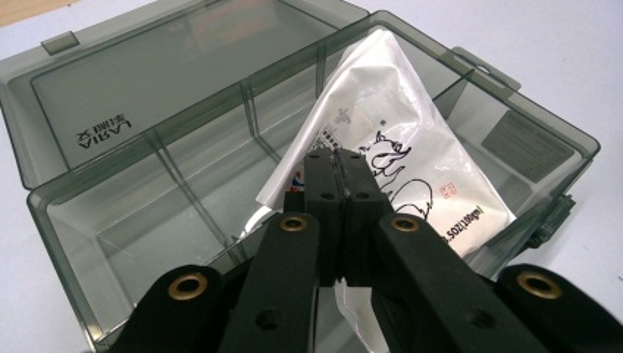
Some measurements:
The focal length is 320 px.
Query: Quick one: how much further out is the spot at pixel (x=150, y=115) than the white printed packet at (x=382, y=125)?
Result: approximately 3.3 inches
Query: how far away is the spot at pixel (x=323, y=150) from the camera in this shot
Result: approximately 3.7 inches
Query: Is the gap between the camera and the spot at pixel (x=431, y=106) smaller than 8 inches? Write 1 for yes and 0 for no.
Result: 1
